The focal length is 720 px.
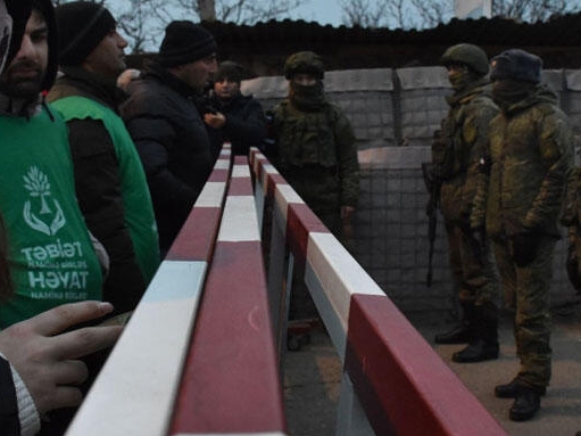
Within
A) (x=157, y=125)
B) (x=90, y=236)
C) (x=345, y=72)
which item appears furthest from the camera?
(x=345, y=72)

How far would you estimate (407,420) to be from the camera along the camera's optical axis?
0.70 metres

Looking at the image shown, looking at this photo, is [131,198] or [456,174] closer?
[131,198]

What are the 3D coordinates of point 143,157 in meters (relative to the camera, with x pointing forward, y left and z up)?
(3.47, 0.72, 0.29)

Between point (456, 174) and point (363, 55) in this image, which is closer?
point (456, 174)

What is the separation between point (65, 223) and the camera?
199 cm

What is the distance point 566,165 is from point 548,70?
415cm

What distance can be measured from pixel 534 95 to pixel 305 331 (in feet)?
8.14

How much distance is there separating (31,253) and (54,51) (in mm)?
602

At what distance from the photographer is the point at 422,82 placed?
24.8ft

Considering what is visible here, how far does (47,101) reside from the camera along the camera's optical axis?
2462mm

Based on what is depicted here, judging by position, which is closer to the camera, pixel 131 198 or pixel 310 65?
pixel 131 198

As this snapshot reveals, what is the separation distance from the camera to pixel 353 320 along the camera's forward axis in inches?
37.7

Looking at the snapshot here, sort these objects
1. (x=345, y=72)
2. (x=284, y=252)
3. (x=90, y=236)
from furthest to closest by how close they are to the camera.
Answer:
(x=345, y=72) > (x=284, y=252) > (x=90, y=236)

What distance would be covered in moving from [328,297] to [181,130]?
2.62 meters

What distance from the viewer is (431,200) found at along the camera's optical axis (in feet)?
21.2

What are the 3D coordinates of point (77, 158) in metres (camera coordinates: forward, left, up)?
(2.40, 0.72, 0.20)

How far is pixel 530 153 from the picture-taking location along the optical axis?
477 cm

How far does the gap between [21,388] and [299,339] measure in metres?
5.03

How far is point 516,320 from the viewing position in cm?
482

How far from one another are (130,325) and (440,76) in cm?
726

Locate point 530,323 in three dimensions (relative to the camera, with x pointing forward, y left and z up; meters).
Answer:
(4.74, -1.51, -0.67)

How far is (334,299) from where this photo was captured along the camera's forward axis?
1116mm
